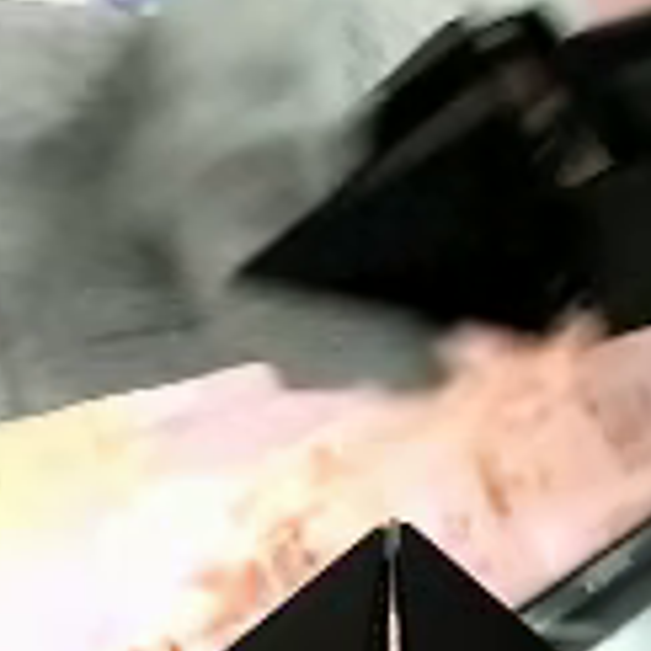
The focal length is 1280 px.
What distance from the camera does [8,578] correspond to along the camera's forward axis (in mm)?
473

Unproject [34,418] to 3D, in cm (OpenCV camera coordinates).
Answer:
(-10.5, 3.4, 47.0)

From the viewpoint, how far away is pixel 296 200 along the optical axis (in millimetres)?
498

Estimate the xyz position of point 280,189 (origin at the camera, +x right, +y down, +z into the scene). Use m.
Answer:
(-0.017, -0.052, 0.496)

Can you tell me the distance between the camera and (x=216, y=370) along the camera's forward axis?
495 millimetres

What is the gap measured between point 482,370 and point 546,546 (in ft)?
0.302

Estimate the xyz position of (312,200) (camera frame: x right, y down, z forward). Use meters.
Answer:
(-0.005, -0.049, 0.500)

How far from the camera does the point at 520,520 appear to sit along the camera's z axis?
0.573m

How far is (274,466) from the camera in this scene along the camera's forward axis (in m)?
0.517

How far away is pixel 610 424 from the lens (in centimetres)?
58.8

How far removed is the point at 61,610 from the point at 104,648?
2.3cm

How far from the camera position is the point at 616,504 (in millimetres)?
596

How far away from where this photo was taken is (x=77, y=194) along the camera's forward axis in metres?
0.469

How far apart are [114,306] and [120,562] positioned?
9.9 cm

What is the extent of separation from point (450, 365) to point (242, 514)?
0.111 meters

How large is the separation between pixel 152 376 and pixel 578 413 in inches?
8.12

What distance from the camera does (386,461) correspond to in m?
0.539

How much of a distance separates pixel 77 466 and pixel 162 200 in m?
0.105
